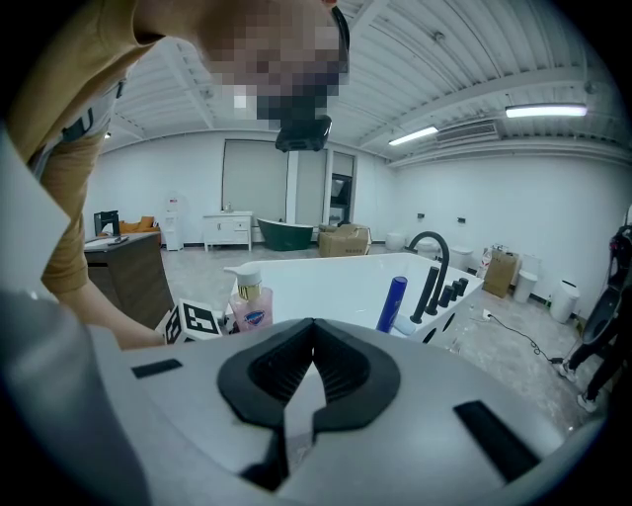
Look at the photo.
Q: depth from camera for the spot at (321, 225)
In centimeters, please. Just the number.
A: 340.9
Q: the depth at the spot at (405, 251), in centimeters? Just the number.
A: 368.1
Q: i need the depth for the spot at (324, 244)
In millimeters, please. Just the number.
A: 2756
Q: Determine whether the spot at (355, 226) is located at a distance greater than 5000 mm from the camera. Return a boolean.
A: false
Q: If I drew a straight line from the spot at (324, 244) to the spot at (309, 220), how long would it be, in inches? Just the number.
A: 49.3
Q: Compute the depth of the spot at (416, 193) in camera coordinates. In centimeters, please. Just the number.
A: 345.9
